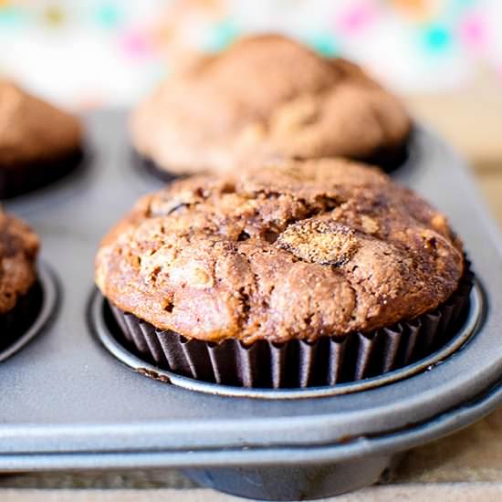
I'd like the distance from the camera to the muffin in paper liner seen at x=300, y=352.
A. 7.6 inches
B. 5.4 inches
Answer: A. 7.6 inches
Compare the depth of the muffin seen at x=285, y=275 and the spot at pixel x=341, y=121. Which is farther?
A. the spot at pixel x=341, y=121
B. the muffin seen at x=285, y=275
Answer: A. the spot at pixel x=341, y=121
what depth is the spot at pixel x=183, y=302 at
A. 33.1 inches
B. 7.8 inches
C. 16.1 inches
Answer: B. 7.8 inches
